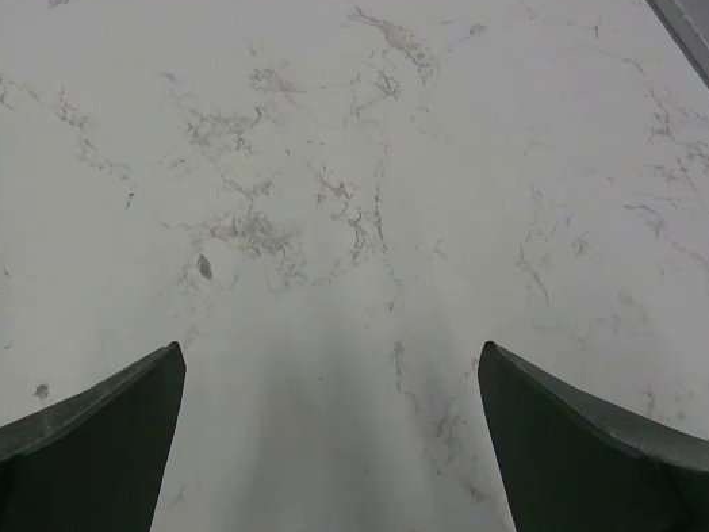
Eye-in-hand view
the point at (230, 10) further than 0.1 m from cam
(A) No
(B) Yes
(B)

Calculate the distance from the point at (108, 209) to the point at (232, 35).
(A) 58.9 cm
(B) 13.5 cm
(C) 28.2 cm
(B)

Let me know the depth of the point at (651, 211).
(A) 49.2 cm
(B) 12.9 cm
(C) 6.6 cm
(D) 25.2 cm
(D)

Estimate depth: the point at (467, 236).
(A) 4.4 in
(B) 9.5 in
(B)

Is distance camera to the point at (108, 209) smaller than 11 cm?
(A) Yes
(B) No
(B)

